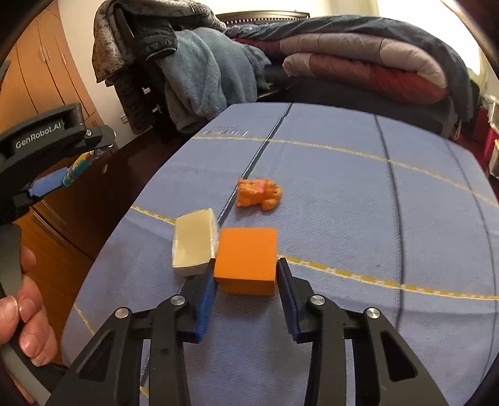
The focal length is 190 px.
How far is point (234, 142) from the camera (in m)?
0.265
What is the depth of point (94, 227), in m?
0.661
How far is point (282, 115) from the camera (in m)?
0.298
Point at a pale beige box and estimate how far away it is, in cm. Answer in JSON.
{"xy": [193, 242], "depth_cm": 14.7}
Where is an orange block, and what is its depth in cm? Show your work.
Location: (246, 259)
Edges: (215, 259), (276, 262)
Apparent size = sqrt((276 - 215)**2 + (262 - 259)**2) = 61 px
Real size ~ 3.5 cm
Distance from the camera = focal length * real size / apparent size = 190 * 3.5 / 61 = 10.9 cm
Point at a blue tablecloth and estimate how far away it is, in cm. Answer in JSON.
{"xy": [374, 218], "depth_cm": 14.5}
